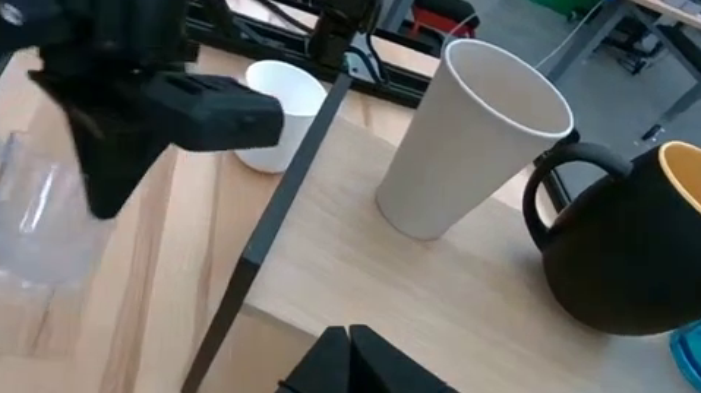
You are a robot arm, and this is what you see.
Operator: Please say whether the cup is narrow enough for gripper fingers that open to 12 cm. Return JSON.
Robot: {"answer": true}
Operator: From the cup near 493,116, in which camera directions and by how much does the handle near 587,152 lie? Left/right, up/down, forward/back please. In centimetres, please. Use signs: + is right and up and forward. Return JSON.
Robot: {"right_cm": 7.4, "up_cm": -0.7, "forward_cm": 4.5}
